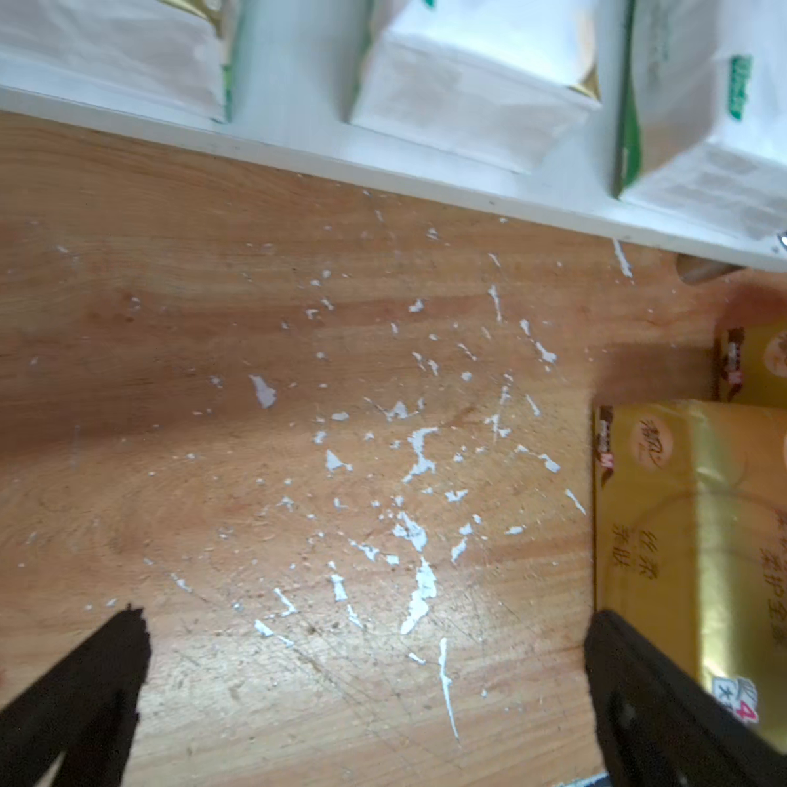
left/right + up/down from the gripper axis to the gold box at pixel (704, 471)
In the gripper frame, pointing the fingers straight at the gold box at pixel (704, 471) calls for a shift of 17.2 cm to the right and 4.8 cm down.

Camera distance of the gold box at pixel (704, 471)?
Looks like 21.8 cm.

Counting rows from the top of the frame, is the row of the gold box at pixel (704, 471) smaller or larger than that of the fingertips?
The row number is smaller for the gold box at pixel (704, 471).

